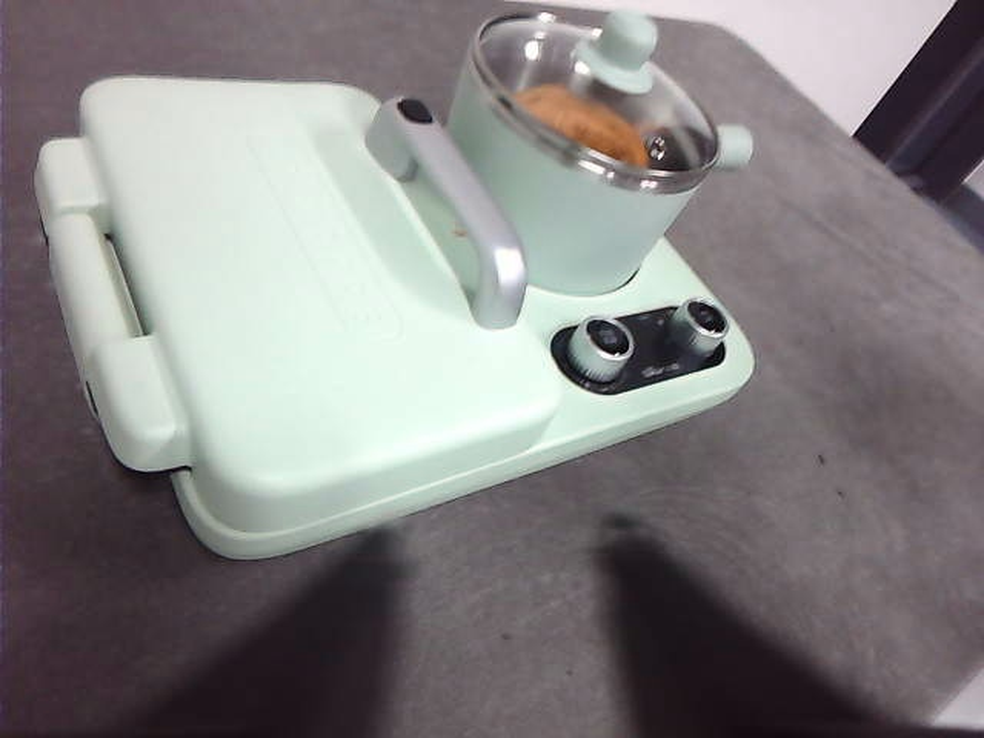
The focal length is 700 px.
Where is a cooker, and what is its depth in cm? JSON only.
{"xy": [306, 369], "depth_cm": 28.4}
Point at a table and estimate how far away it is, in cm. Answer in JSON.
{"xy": [801, 509], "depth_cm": 46.2}
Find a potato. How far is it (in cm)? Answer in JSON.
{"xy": [578, 123], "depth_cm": 39.3}
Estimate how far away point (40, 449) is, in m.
0.314
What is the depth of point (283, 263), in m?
0.316
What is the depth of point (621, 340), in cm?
38.1
